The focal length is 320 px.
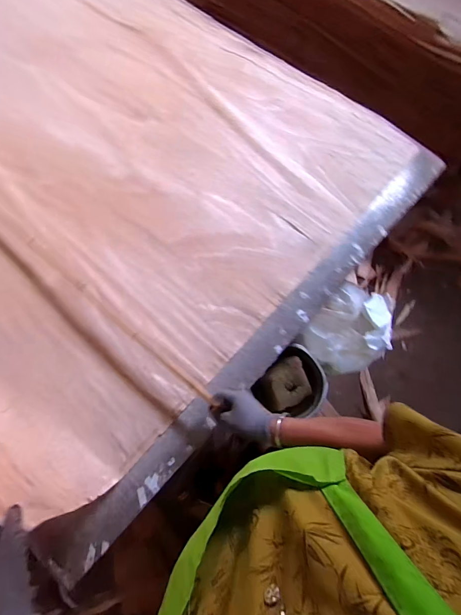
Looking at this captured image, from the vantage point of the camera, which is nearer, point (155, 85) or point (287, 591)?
point (287, 591)

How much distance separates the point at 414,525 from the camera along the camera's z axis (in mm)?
221

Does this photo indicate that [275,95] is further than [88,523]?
Yes

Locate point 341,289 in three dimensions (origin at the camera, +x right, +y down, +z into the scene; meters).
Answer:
(0.269, -0.045, 0.775)

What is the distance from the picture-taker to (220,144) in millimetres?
864

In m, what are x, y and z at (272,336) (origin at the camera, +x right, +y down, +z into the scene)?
(0.094, 0.062, 0.715)

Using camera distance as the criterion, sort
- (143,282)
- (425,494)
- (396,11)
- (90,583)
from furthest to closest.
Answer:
(396,11), (90,583), (143,282), (425,494)

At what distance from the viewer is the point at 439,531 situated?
0.685ft

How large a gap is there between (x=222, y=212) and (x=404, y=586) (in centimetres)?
72.6

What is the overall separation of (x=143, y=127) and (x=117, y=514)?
93.0cm

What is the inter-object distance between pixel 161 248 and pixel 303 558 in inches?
25.92

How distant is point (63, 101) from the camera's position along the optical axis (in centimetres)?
88.1

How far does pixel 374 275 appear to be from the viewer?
161.6cm

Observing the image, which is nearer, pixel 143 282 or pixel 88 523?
pixel 88 523

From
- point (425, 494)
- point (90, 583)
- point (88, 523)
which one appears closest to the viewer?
point (425, 494)

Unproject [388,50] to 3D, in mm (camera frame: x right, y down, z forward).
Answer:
(722, -1174, 1420)

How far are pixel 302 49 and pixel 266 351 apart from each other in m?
1.814

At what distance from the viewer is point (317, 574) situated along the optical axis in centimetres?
22.7

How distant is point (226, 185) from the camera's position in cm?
81.4

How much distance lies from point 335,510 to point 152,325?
20.53 inches

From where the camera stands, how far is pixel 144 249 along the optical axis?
0.771 meters

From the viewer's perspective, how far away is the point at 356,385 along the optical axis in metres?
1.429

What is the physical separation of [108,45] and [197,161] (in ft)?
1.711
